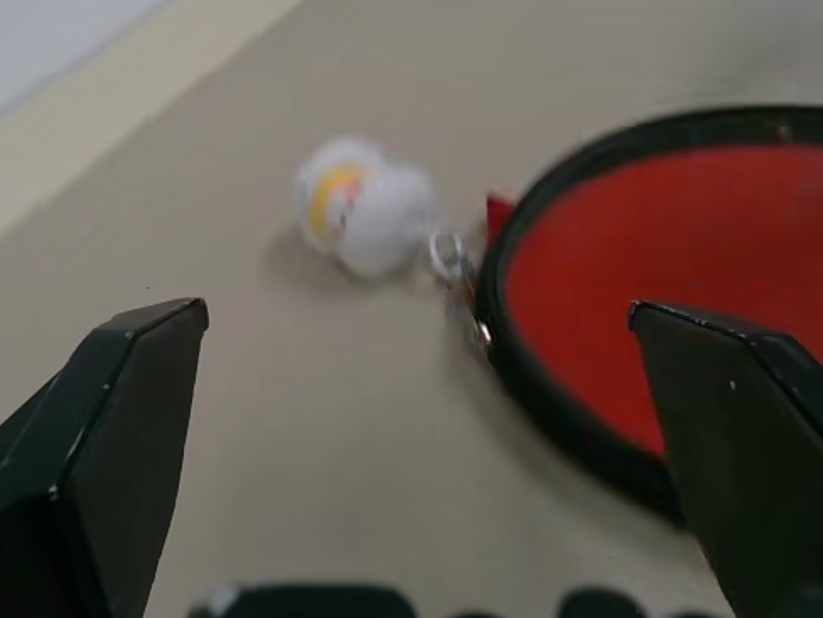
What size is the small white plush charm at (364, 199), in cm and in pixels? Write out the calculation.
Physical size ≈ 4.7 cm
Edge pixels: (331, 257), (389, 156)
Size in the image = √((389 - 331)² + (257 - 156)²) = 116 px
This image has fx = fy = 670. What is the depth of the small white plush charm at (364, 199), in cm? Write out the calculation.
Depth = focal length · physical size / size in the image = 670 · 4.7 / 116 = 27.1 cm
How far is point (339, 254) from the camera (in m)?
0.266
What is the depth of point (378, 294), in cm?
26.6
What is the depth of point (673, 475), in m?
0.088
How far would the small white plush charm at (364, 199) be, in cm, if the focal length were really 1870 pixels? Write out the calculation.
Depth = focal length · physical size / size in the image = 1870 · 4.7 / 116 = 75.8 cm
